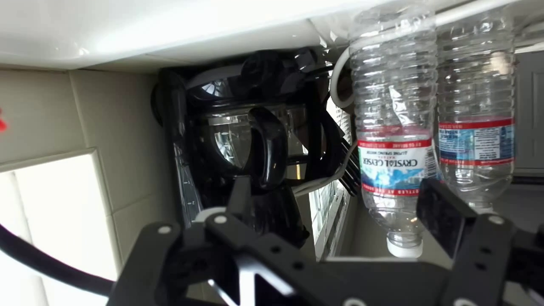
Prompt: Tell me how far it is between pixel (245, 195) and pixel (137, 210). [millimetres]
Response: 277 mm

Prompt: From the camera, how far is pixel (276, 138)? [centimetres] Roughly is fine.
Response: 33 cm

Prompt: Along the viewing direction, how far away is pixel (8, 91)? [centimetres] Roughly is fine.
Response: 26 cm

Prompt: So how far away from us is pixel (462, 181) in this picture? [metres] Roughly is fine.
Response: 0.30 m

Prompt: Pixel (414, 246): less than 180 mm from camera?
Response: No

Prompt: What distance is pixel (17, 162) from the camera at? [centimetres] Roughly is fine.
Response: 26 cm

